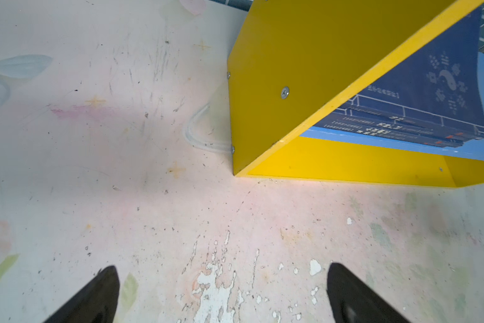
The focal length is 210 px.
Shift needed to aim at the blue cover at [425, 94], excluding any forward motion, in cm?
Right 18.1 centimeters; up 4.6 centimeters.
In the direction the gripper is pointing, how far off is the blue cover at [425, 94], in cm?
12.4 centimeters.
